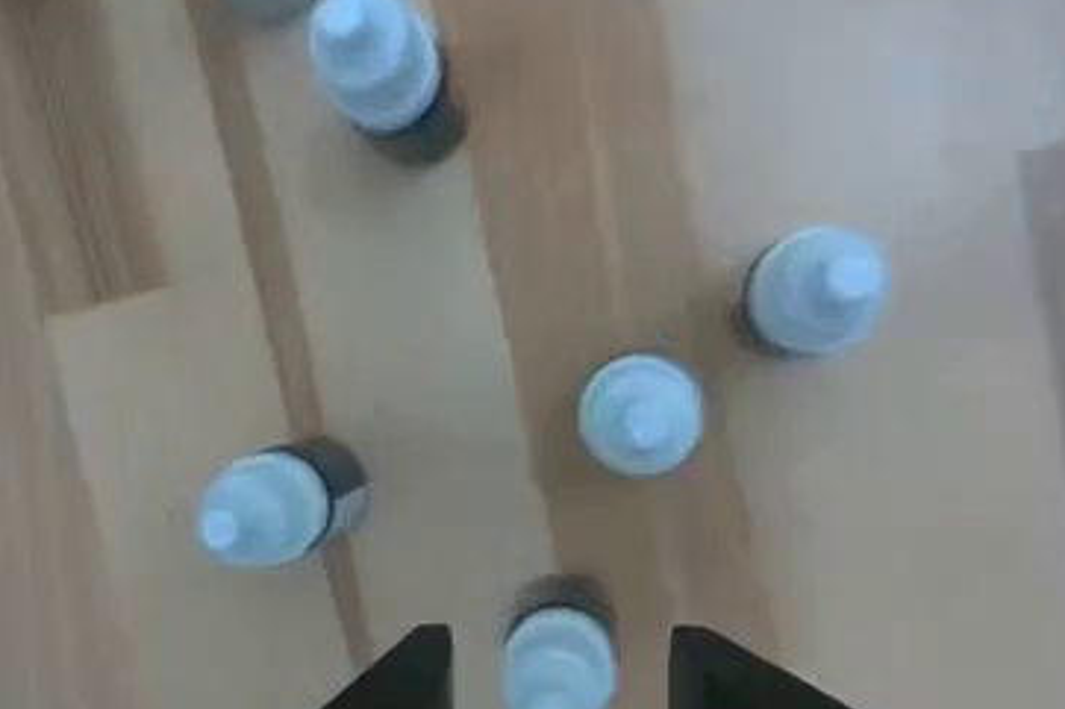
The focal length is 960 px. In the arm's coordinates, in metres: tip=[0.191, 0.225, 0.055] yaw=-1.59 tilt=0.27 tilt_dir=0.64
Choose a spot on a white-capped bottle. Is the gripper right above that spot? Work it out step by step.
White-capped bottle: at (816, 283)
Where the gripper would land: (590, 542)
Gap right in the picture ~ 0.030 m
Gap up in the picture ~ 0.044 m
Picture right, in the arm's axes = (cos(yaw), sin(yaw)) = (cos(-1.59), sin(-1.59)) = (-0.019, -1.000)
Picture up, in the arm's axes = (-sin(yaw), cos(yaw)) = (1.000, -0.019)
Move = gap right * picture right + gap up * picture up = 0.030 * (-0.019, -1.000) + 0.044 * (1.000, -0.019) = (0.043, -0.031) m
Target = tip + move = (0.191, 0.225) + (0.043, -0.031) = (0.234, 0.194) m
Length of the move = sqrt(0.043**2 + (-0.031)**2) = 0.053 m
Lined up (within 0.02 m)? 0.053 >= 0.02, so no
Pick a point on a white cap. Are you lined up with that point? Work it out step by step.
White cap: at (639, 401)
Where the gripper would land: (590, 542)
Gap right in the picture ~ 0.008 m
Gap up in the picture ~ 0.028 m
Picture right, in the arm's axes = (cos(yaw), sin(yaw)) = (cos(-1.59), sin(-1.59)) = (-0.019, -1.000)
Picture up, in the arm's axes = (-sin(yaw), cos(yaw)) = (1.000, -0.019)
Move = gap right * picture right + gap up * picture up = 0.008 * (-0.019, -1.000) + 0.028 * (1.000, -0.019) = (0.028, -0.009) m
Target = tip + move = (0.191, 0.225) + (0.028, -0.009) = (0.219, 0.216) m
Length of the move = sqrt(0.028**2 + (-0.009)**2) = 0.029 m
Lined up (within 0.02 m)? 0.029 >= 0.02, so no
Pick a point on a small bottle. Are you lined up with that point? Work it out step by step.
Small bottle: at (380, 63)
Where the gripper would land: (590, 542)
Gap right in the picture ~ -0.027 m
Gap up in the picture ~ 0.073 m
Picture right, in the arm's axes = (cos(yaw), sin(yaw)) = (cos(-1.59), sin(-1.59)) = (-0.019, -1.000)
Picture up, in the arm's axes = (-sin(yaw), cos(yaw)) = (1.000, -0.019)
Move = gap right * picture right + gap up * picture up = -0.027 * (-0.019, -1.000) + 0.073 * (1.000, -0.019) = (0.074, 0.026) m
Target = tip + move = (0.191, 0.225) + (0.074, 0.026) = (0.265, 0.251) m
Length of the move = sqrt(0.074**2 + 0.026**2) = 0.078 m
Lined up (within 0.02 m)? 0.078 >= 0.02, so no
